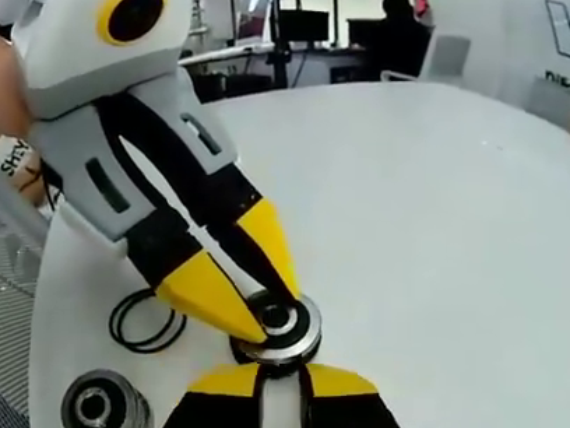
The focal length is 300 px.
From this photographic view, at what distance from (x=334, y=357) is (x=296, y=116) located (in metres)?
0.399

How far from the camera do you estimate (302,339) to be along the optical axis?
0.394ft

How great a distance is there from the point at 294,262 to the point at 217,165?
0.087m

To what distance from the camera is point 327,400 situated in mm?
76

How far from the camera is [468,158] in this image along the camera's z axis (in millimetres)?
331

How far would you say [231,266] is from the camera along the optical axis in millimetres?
184

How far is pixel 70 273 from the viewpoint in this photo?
0.175 meters

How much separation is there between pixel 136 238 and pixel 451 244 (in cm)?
20.5

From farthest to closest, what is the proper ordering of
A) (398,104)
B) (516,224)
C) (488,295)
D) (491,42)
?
(491,42), (398,104), (516,224), (488,295)

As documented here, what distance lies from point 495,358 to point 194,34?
4.532 m

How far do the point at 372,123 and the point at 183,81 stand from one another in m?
0.369

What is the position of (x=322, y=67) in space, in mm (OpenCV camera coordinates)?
(247, -969, 1781)

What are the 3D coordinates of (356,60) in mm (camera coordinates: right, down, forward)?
(493, -1047, 1788)

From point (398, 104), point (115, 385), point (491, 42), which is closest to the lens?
point (115, 385)

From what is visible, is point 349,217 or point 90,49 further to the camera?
point 349,217

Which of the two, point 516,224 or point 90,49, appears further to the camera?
point 516,224

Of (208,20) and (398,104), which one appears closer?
(398,104)

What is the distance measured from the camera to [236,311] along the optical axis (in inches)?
4.29

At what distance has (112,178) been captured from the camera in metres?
0.097

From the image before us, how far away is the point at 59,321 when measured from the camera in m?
0.140

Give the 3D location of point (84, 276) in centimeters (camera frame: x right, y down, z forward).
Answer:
(-14.4, 4.5, 17.4)

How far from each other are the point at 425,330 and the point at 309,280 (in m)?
0.075

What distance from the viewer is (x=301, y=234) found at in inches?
8.33
